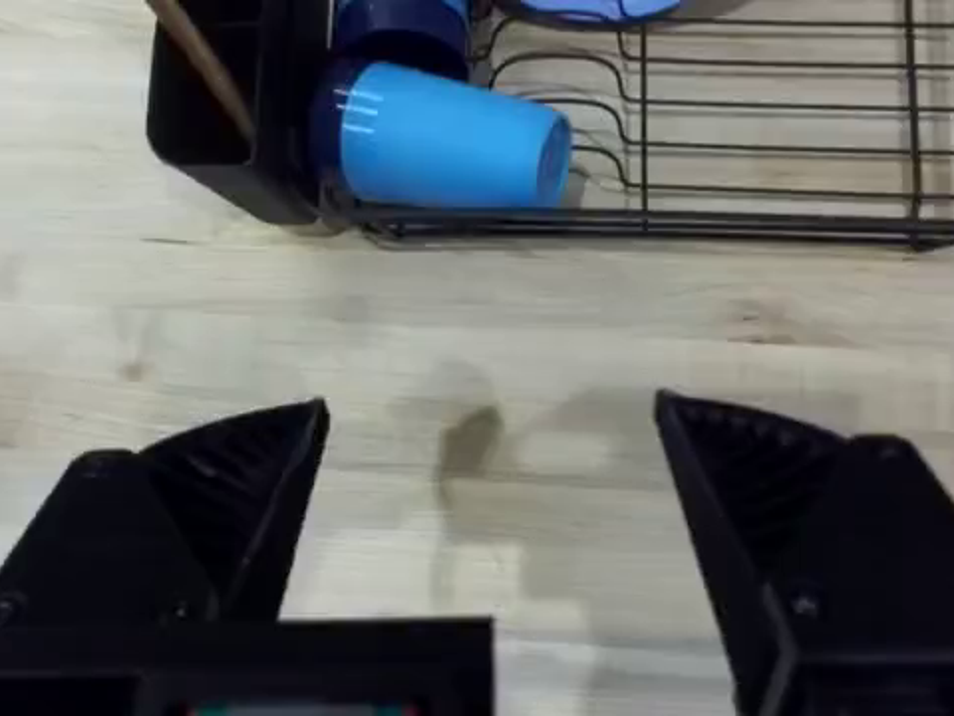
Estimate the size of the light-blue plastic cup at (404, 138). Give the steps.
Actual size ≈ 13.2 cm
Edge pixels: (313, 116), (565, 179)
Size in the image = √((565 - 313)² + (179 - 116)²) = 260 px
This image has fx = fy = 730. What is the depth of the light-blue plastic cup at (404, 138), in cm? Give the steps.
Depth = focal length · actual size / size in the image = 730 · 13.2 / 260 = 37.1 cm
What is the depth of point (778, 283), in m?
0.438
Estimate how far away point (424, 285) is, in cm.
44.9
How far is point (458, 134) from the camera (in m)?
0.353
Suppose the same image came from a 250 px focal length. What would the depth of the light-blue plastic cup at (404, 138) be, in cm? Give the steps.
Depth = focal length · actual size / size in the image = 250 · 13.2 / 260 = 12.7 cm
